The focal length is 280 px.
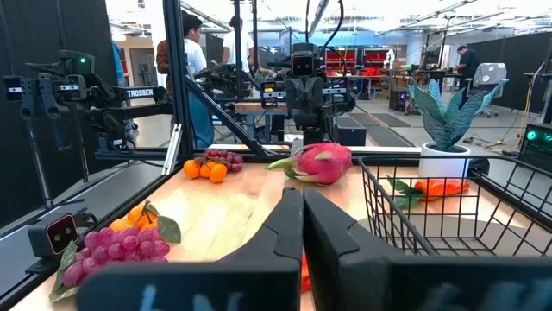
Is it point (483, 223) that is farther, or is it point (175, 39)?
point (175, 39)

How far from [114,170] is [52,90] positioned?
2.95 meters

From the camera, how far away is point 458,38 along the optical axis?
202.56 inches

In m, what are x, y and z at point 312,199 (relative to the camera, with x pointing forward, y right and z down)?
(0.091, 0.013, 0.015)

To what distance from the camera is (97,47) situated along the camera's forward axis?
8.410ft

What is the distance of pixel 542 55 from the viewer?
164.61 inches

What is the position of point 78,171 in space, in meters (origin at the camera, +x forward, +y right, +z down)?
(2.753, -1.931, 0.170)

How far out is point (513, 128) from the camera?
4.28 m

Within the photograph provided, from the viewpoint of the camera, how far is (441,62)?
514.4cm

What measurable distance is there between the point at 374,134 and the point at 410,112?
209.0cm

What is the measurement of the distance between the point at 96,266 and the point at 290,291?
1.263 ft

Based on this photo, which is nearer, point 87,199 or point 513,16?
point 87,199

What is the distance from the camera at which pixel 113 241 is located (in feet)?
1.16

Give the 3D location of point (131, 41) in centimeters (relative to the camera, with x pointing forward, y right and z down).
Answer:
(443.4, -226.6, -178.9)

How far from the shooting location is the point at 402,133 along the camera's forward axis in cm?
397.1

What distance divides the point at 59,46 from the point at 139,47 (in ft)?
8.18

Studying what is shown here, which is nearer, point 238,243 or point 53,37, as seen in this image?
point 238,243

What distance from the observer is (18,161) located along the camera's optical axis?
2133mm

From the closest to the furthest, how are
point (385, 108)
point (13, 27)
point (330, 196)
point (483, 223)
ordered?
point (483, 223) → point (330, 196) → point (13, 27) → point (385, 108)

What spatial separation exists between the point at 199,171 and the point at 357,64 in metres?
5.49

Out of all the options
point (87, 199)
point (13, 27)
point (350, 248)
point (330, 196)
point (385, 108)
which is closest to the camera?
point (350, 248)

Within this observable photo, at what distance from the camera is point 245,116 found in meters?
2.02

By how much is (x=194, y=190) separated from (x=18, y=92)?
21.38 inches
